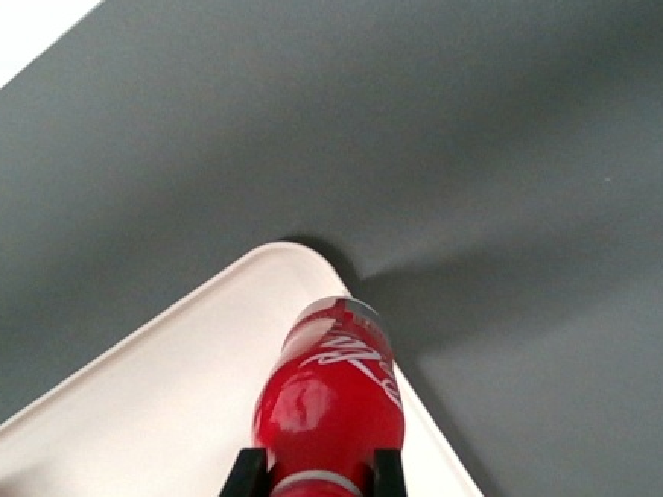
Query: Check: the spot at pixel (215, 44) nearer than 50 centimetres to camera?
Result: yep
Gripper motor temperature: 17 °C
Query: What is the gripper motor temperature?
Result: The gripper motor temperature is 17 °C.
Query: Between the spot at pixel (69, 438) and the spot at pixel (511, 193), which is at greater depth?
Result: the spot at pixel (69, 438)
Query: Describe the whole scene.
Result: A red bottle with white script lettering is between two black gripper fingers at the bottom of the view. Beneath it is a pale tray with a rounded corner, resting on a plain grey surface. Soft shadows fall across the grey surface, and a bright white area shows in the top left corner.
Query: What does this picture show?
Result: It shows a red bottle with white lettering between black gripper fingers, over a pale tray on a grey surface.
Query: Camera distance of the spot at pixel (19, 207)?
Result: 34.1 centimetres
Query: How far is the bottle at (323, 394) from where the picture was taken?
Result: 16.2 centimetres
